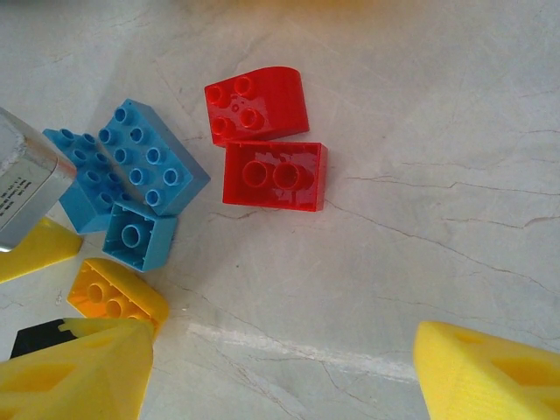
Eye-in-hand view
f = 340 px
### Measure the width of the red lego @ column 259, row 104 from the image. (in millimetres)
about 33 mm

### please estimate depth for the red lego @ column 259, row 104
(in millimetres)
about 169 mm

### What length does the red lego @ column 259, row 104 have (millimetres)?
about 50 mm

